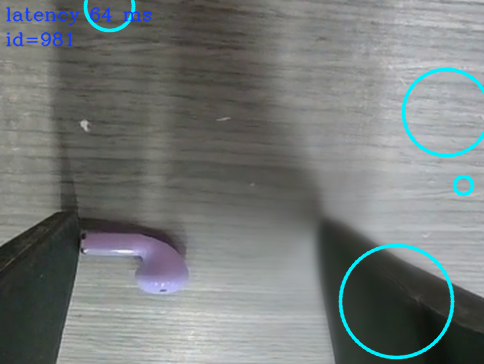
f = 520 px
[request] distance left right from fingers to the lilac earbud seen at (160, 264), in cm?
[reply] 1.1 to the left
